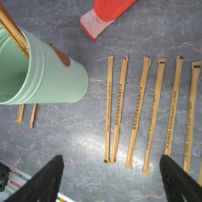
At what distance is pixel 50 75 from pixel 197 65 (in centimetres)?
27.0

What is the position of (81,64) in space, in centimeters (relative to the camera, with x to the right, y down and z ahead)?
(-5.0, -9.1, 30.0)

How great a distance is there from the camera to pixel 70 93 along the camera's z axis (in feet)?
0.810

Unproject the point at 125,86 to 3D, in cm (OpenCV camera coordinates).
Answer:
(5.9, -3.2, 25.9)

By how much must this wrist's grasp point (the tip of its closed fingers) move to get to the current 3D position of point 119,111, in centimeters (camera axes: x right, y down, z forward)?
(3.5, -2.6, 16.4)

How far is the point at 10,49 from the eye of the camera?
0.619ft

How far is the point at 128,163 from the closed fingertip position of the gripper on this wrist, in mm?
187

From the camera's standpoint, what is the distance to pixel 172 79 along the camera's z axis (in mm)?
225

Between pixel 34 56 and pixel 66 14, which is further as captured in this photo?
pixel 66 14

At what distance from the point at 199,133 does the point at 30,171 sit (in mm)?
448

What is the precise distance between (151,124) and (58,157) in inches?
7.73

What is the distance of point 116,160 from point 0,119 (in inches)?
15.60

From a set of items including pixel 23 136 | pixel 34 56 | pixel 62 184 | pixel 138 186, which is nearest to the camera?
pixel 34 56

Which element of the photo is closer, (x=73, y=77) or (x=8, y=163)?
(x=73, y=77)

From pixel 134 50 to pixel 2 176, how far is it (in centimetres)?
52.1

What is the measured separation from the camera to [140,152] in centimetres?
24.7

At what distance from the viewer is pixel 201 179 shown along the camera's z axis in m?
0.205

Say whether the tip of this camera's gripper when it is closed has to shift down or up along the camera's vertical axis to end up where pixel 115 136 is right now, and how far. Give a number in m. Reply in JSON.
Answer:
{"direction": "down", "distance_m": 0.028}

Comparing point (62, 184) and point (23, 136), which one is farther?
point (23, 136)

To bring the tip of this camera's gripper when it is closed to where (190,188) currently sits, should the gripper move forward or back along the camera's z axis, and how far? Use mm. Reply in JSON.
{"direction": "back", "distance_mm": 35}

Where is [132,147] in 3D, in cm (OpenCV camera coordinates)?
(7.2, 9.6, 25.1)

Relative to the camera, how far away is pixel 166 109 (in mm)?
229

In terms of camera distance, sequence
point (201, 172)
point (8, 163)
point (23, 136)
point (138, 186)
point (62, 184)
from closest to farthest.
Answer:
point (201, 172) → point (138, 186) → point (62, 184) → point (23, 136) → point (8, 163)

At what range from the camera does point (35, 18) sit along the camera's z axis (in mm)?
358

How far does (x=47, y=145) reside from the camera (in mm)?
336

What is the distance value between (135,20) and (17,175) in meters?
0.532

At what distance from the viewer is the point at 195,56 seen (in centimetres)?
21.0
